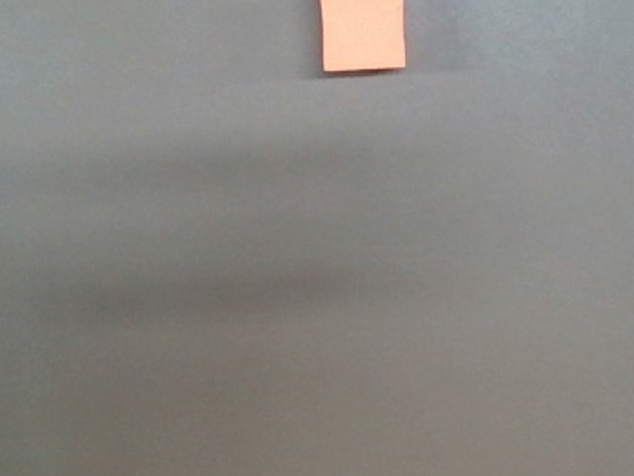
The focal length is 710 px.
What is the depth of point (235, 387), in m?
0.638
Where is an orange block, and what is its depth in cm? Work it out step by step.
Location: (362, 28)
Edges: (322, 28), (403, 24)
Span in the image = √((403 - 322)² + (28 - 24)²) = 81 px
Real span ≈ 5.9 cm
Distance = focal length × real span / span in the image = 710 × 5.9 / 81 = 51.7 cm
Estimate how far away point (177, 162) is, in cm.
58.3
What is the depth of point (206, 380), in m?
0.637
